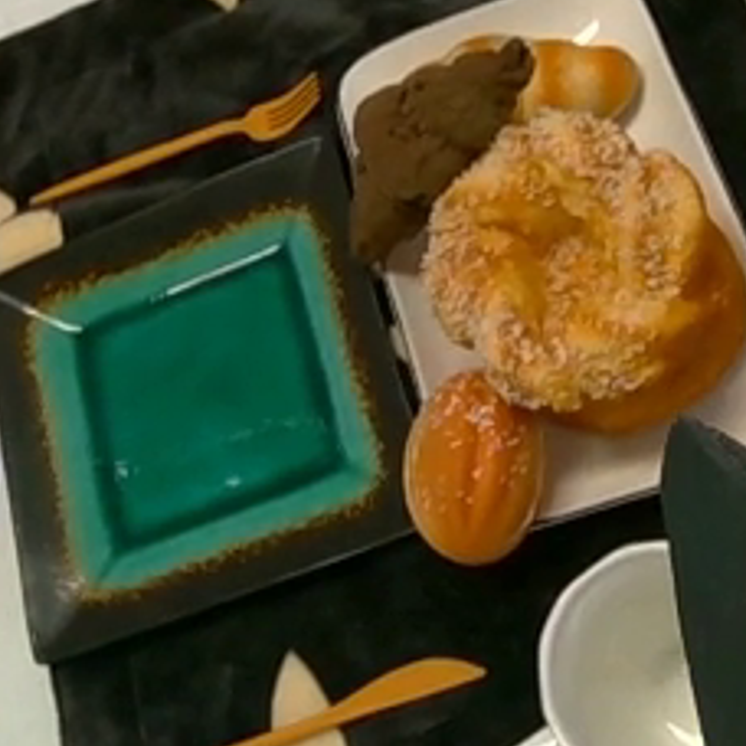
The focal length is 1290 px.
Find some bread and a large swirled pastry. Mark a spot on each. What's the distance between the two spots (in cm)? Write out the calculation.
Bread: pixel (476, 449), depth ≈ 50.2 cm
Large swirled pastry: pixel (584, 269), depth ≈ 50.4 cm
Gap across the image ≈ 8.2 cm
Depth gap = 50.4 - 50.2 = 0.2 cm
Straight-line distance = √(gap across the image² + depth gap²) = √(8.2² + 0.2²) = 8.2 cm
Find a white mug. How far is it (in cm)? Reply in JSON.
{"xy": [620, 731], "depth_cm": 43.0}
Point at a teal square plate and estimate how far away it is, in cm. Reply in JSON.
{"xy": [197, 384], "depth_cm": 62.7}
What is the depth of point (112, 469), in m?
0.625
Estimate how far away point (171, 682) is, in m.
0.577
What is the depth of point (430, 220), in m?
0.547
